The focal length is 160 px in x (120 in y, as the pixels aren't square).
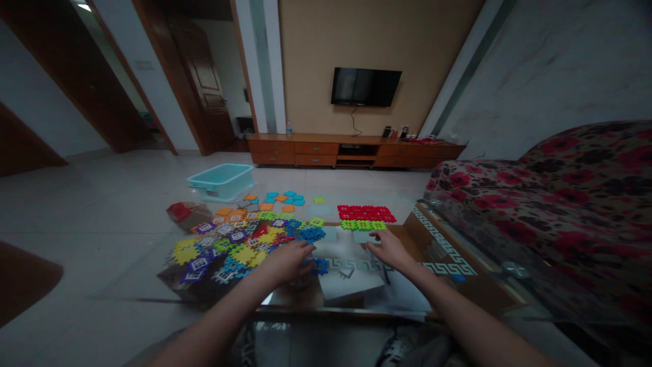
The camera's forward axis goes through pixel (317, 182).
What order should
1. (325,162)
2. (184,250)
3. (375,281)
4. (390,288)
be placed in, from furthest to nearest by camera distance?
(325,162), (390,288), (375,281), (184,250)

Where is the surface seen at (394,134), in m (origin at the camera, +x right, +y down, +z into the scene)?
(1.067, -0.895, 2.195)

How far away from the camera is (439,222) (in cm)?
74.8

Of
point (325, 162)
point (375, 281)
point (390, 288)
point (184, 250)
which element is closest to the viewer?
point (184, 250)

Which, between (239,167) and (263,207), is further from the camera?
(239,167)

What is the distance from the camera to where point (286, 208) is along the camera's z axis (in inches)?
26.55

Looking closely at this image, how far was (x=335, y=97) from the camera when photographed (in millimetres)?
3988

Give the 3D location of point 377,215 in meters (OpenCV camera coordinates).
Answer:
(0.246, 0.174, 0.642)

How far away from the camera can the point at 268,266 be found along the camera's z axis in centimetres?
28.5

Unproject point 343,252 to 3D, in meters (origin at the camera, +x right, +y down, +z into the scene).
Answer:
(0.111, 0.399, 0.682)

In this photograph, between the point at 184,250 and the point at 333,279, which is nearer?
the point at 184,250

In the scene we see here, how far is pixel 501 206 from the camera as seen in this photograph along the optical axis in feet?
2.691

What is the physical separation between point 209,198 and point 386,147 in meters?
1.876

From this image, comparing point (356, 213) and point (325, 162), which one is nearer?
point (356, 213)

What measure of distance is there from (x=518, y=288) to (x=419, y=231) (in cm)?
54.2

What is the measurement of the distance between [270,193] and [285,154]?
4.105 ft

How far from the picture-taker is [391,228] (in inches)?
39.70

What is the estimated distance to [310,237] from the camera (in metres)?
0.518

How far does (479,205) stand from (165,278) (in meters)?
1.516

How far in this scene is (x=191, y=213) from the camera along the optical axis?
1.030m

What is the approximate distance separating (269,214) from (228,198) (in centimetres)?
24.3

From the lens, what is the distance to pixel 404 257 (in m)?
0.365

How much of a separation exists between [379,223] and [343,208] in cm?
16.0
